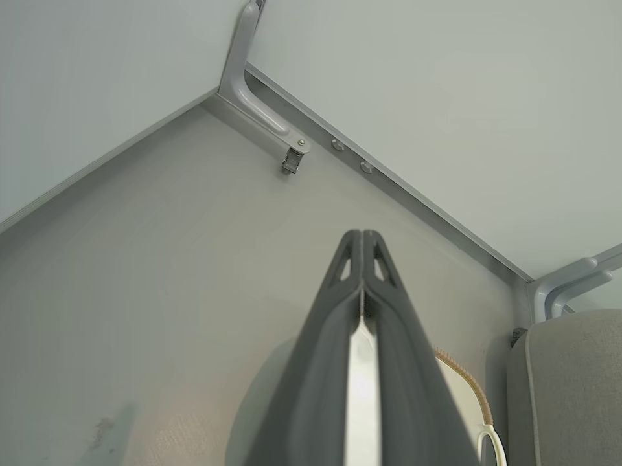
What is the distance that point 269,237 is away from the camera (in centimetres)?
60.0

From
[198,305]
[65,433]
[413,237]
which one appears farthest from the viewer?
[413,237]

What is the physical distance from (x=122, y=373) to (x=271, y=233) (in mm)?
302

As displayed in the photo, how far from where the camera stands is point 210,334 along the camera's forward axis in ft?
1.573

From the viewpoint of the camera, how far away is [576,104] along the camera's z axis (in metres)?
0.499

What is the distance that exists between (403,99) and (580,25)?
31.1 centimetres

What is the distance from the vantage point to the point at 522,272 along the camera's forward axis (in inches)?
31.71

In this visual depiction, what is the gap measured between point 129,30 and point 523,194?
750 millimetres

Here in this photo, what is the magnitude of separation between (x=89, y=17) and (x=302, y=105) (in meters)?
0.477

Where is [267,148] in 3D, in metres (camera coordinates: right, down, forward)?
(-0.093, -0.187, 0.706)

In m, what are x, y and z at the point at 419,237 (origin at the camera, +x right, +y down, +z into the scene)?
(0.283, 0.010, 0.794)

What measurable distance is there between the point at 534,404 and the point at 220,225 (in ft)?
2.116

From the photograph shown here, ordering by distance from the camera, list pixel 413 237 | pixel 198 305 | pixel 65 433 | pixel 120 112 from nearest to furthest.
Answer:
1. pixel 65 433
2. pixel 120 112
3. pixel 198 305
4. pixel 413 237

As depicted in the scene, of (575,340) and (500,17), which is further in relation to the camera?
(575,340)

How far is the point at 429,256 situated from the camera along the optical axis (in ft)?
2.539

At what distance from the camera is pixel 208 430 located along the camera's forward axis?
1.381 feet

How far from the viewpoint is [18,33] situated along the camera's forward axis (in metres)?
0.248

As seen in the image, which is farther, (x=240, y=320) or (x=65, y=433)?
(x=240, y=320)

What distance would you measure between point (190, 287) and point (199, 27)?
369mm

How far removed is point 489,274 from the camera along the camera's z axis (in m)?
0.850

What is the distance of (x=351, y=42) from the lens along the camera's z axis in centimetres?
58.5

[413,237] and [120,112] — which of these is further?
[413,237]

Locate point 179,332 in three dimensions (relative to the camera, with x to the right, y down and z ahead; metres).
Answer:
(-0.180, 0.138, 0.464)
